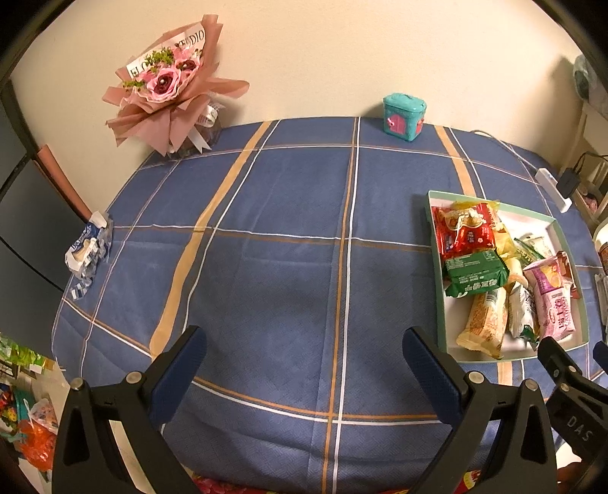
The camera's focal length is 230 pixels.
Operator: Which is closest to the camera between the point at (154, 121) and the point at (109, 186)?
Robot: the point at (154, 121)
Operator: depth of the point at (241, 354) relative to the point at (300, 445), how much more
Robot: 61 millimeters
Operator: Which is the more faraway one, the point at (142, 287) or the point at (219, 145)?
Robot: the point at (219, 145)
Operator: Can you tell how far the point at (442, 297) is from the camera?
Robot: 212 millimeters
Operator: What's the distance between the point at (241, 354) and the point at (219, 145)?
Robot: 493 millimeters
